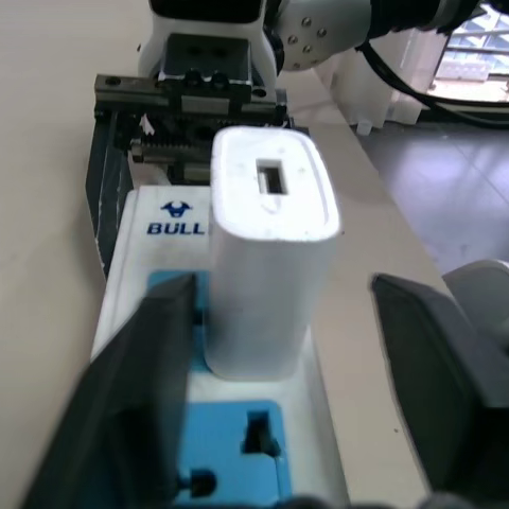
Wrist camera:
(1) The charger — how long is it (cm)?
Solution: approximately 6 cm
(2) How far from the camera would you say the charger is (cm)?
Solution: approximately 8 cm
